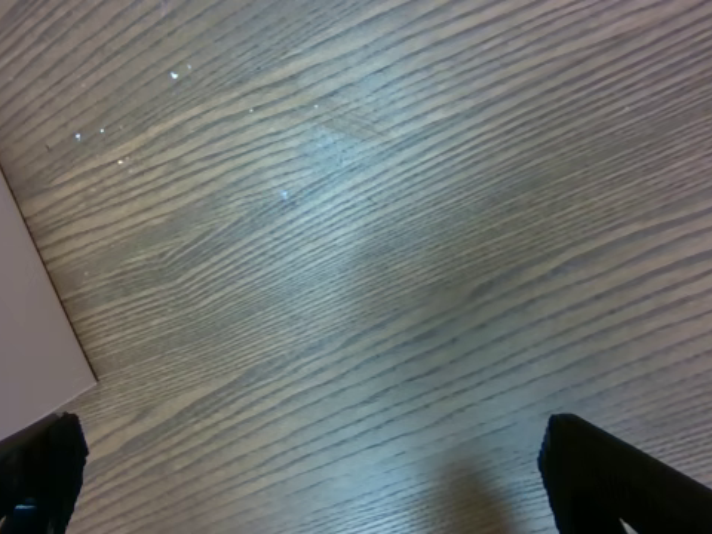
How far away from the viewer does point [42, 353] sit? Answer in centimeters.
about 27.5 centimeters
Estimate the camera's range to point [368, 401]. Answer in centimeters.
about 29.8 centimeters
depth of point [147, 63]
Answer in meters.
about 0.280 meters
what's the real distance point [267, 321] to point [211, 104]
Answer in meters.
about 0.136 meters
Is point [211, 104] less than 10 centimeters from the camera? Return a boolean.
false
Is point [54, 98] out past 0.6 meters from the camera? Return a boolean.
false
